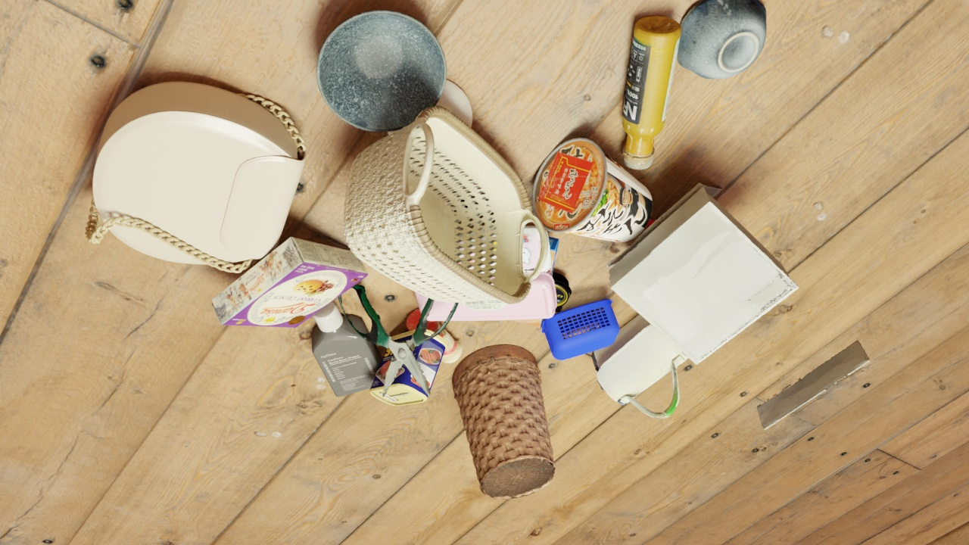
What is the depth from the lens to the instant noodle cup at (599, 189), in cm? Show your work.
Edge pixels: (532, 198), (652, 198)
Real size parallel to the image plane ≈ 15.7 cm
Size in pixels = 652 − 532 = 120 px
Focal length ≈ 690 px
Distance from the camera = focal length × real size / size in pixels = 690 × 15.7 / 120 = 90.3 cm
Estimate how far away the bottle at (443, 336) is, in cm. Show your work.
Edge pixels: (409, 312), (458, 359)
Real size parallel to the image plane ≈ 10.4 cm
Size in pixels = √((458 − 409)² + (359 − 312)²) = 68 px
Distance from the camera = focal length × real size / size in pixels = 690 × 10.4 / 68 = 105.5 cm
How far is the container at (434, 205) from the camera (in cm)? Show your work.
Edge pixels: (343, 233), (547, 233)
Real size parallel to the image plane ≈ 23.6 cm
Size in pixels = 547 − 343 = 204 px
Distance from the camera = focal length × real size / size in pixels = 690 × 23.6 / 204 = 79.8 cm
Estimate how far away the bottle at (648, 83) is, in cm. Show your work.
Edge pixels: (659, 15), (635, 169)
Real size parallel to the image plane ≈ 19.0 cm
Size in pixels = √((659 − 635)² + (169 − 15)²) = 156 px
Distance from the camera = focal length × real size / size in pixels = 690 × 19.0 / 156 = 84.0 cm
